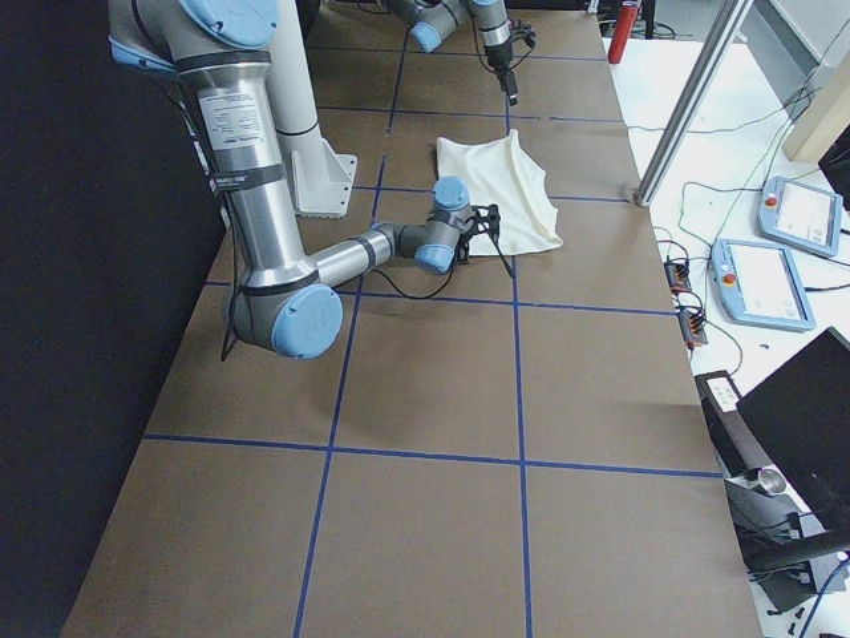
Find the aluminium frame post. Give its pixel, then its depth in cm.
(727, 23), 101.8 cm
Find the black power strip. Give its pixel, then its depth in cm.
(692, 322), 128.2 cm
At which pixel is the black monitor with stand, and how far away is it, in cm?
(801, 414), 86.4 cm
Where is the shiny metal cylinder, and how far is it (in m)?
(769, 479), 1.063 m
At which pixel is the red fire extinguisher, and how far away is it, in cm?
(626, 24), 196.0 cm
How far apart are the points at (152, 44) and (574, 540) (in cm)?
103.4
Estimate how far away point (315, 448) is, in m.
1.02
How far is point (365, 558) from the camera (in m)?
0.90
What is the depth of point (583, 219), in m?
1.41
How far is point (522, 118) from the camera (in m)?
1.69
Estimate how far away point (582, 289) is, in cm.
126.2
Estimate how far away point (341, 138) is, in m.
1.62
